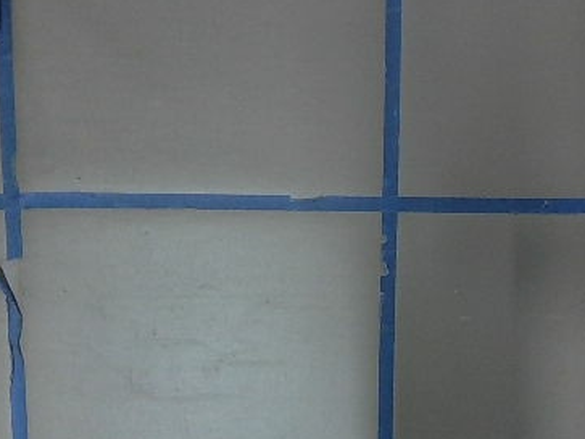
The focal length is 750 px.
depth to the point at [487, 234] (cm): 47.5
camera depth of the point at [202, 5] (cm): 48.2
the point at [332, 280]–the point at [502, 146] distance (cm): 13.8
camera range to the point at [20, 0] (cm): 49.0
